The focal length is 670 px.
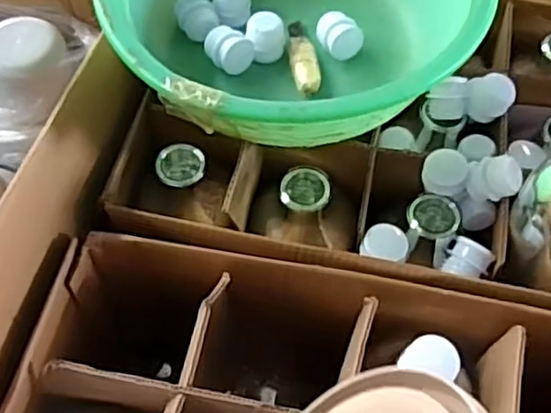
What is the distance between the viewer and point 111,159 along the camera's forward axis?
24.74 inches

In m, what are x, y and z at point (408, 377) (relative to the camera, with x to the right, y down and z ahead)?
(0.063, 0.080, 0.319)

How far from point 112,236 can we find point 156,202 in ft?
0.29

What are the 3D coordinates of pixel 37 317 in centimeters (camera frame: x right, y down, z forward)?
(-18.8, 8.7, 54.1)

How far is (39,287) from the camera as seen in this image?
0.55 metres

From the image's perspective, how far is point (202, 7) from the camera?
67.9 cm

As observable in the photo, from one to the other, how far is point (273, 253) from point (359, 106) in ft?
0.49

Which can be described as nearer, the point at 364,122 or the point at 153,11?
the point at 364,122

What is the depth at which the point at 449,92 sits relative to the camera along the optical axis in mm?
648

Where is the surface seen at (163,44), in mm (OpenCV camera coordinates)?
(-113, -166, 683)

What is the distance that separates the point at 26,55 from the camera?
0.62m

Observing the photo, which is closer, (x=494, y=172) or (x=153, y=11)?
(x=494, y=172)

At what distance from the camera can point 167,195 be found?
65.0cm

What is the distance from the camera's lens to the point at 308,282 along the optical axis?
585 mm

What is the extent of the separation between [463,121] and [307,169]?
0.563 feet

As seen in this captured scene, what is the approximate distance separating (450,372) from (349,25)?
0.35m

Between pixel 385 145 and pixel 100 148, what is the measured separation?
0.27 m

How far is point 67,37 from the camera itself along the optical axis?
668 millimetres

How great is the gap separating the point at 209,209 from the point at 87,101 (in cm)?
15.2

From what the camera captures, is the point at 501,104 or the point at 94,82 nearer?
the point at 94,82

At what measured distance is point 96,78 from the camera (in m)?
0.58
